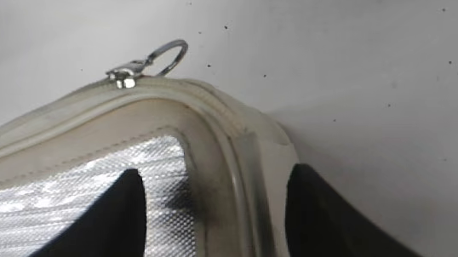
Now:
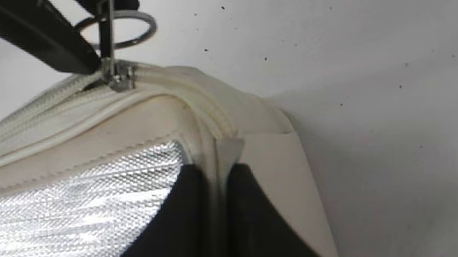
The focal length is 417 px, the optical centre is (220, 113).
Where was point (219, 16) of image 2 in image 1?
[222, 35]
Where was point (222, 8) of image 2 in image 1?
[225, 27]
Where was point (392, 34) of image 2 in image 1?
[381, 57]
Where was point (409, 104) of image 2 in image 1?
[396, 121]
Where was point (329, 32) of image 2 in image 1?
[325, 53]
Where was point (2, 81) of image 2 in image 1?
[9, 90]
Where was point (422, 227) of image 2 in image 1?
[408, 236]
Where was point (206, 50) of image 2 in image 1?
[209, 66]
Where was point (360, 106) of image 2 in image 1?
[352, 122]
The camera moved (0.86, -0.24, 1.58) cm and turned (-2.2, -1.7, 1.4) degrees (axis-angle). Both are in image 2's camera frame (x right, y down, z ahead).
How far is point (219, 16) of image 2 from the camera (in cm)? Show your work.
In image 1: (222, 35)
Lens distortion: small
With the camera's turn undone = (222, 35) rotated by (2.2, 1.7, -1.4) degrees = (232, 18)
Shift in x = 232 - 219 = 13 px
Pixels from centre = 232 - 220 = 12 px
Depth = (focal length * move right - pixels from centre * move ahead) / shift = (417 * 0.86 - 12 * 1.58) / 13 = (358.62 - 18.96) / 13 = 339.66 / 13 = 26.1 cm
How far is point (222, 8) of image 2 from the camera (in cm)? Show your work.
In image 1: (225, 27)
Lens distortion: small
With the camera's turn undone = (225, 27) rotated by (2.2, 1.7, -1.4) degrees = (235, 10)
Shift in x = 235 - 222 = 13 px
Pixels from centre = 235 - 220 = 15 px
Depth = (focal length * move right - pixels from centre * move ahead) / shift = (417 * 0.86 - 15 * 1.58) / 13 = (358.62 - 23.7) / 13 = 334.92 / 13 = 25.8 cm
